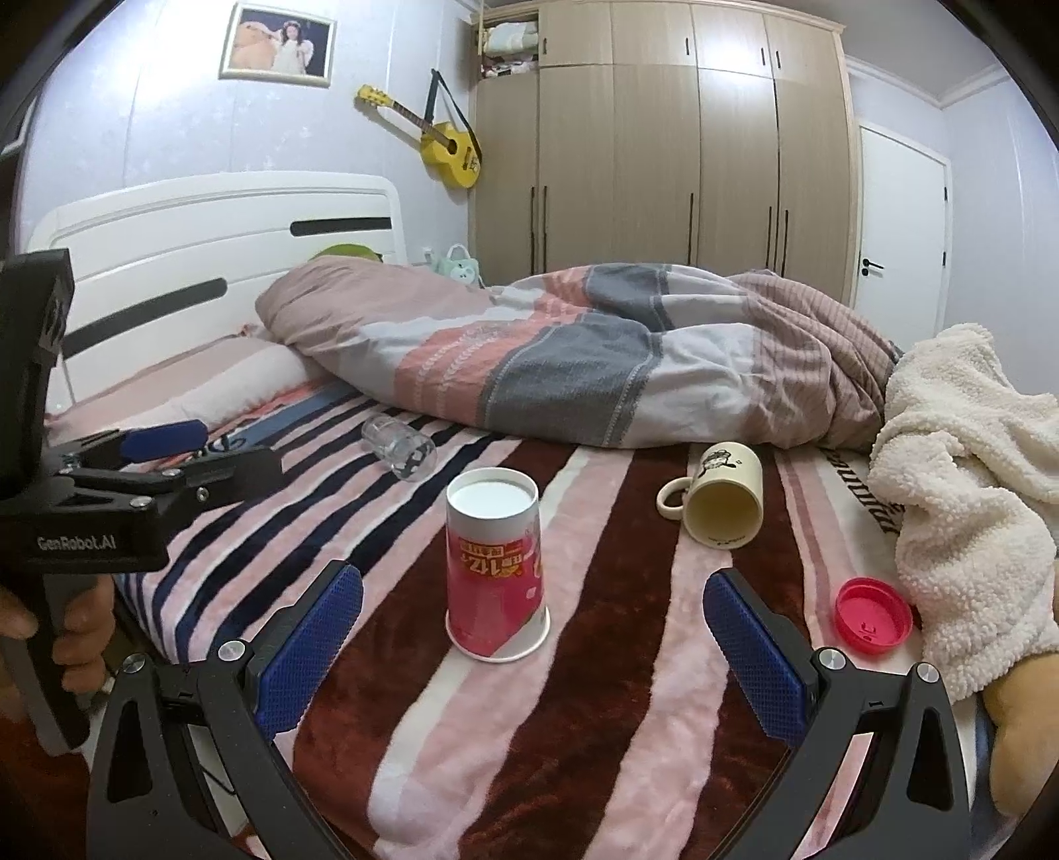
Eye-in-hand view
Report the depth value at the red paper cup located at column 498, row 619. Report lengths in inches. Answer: Maybe 9.9in.
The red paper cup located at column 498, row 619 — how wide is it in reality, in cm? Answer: I'd estimate 5.9cm.
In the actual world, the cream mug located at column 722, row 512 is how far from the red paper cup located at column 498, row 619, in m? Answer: Best guess: 0.250m.
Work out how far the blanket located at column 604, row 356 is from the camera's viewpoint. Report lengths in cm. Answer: Approximately 54.7cm.
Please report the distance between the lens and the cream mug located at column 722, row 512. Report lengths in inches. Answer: 14.6in from the camera.
